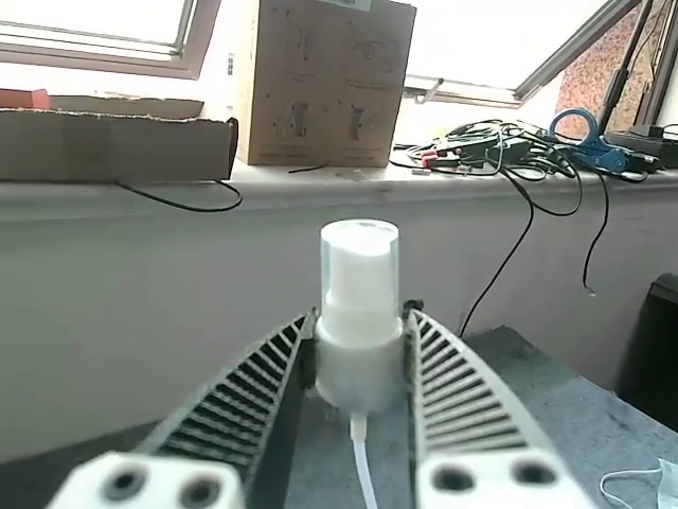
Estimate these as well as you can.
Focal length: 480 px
In this picture, how far from the camera is the spot at pixel x=458, y=69? -> About 1166 millimeters
How far away from the viewer does the spot at pixel x=127, y=155 sit? -> About 364 millimeters
Which of the spot at pixel x=54, y=32 and the spot at pixel x=72, y=125 is the camera farther from? -> The spot at pixel x=54, y=32
